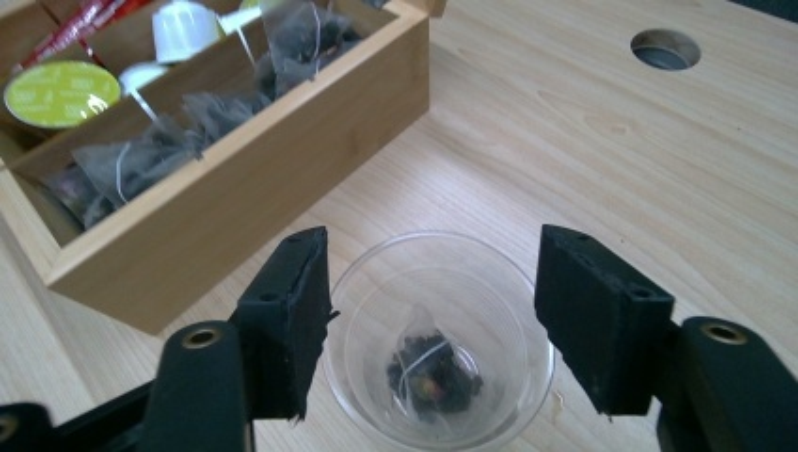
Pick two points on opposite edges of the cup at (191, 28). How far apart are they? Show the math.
Physical size: about 3.9 cm
Edge pixels: (153, 35), (216, 25)
Apparent size = sqrt((216 - 153)^2 + (35 - 25)^2) = 64 px
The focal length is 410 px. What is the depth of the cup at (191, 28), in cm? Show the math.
Distance from the camera = focal length * physical size / apparent size = 410 * 3.9 / 64 = 25.0 cm
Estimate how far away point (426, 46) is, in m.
0.25
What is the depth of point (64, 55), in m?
0.24
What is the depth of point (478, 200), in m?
0.26
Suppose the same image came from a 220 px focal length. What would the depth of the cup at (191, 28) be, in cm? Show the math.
Distance from the camera = focal length * physical size / apparent size = 220 * 3.9 / 64 = 13.4 cm
